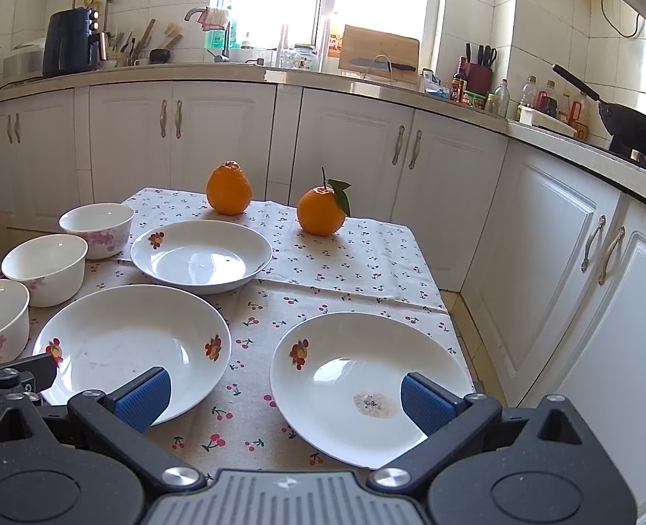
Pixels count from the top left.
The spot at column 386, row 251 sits 60.0 centimetres from the camera.
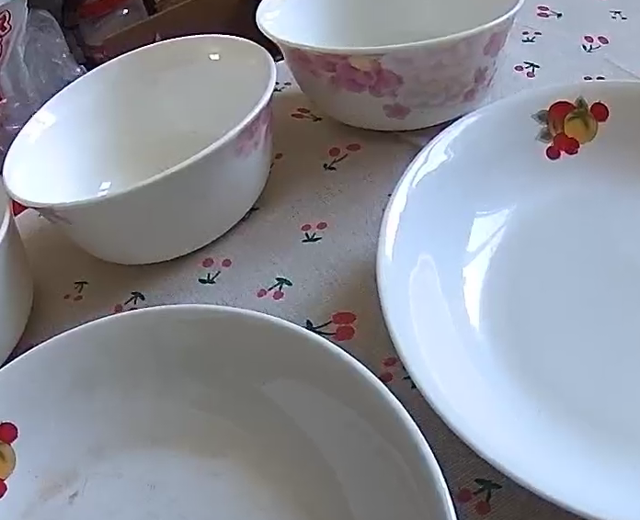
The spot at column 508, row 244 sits 23.3 centimetres from the camera.
